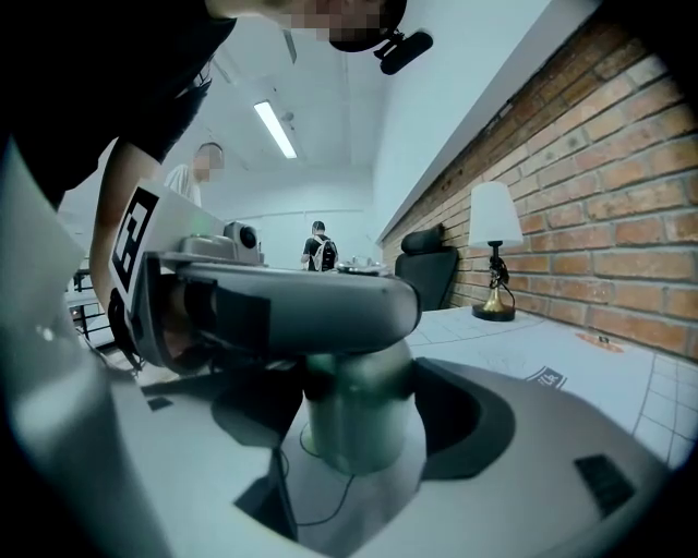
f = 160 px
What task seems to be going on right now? A gripper is being used to grasp a greenish cylindrical object on a white surface.
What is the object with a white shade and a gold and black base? a table lamp
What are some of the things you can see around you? lamp, chair, people, brick wall, greenish cylinder
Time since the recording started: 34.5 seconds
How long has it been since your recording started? It has been 34.5 seconds since the recording started.
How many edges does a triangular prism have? nine edges
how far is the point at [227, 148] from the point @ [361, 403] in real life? 4.61 m
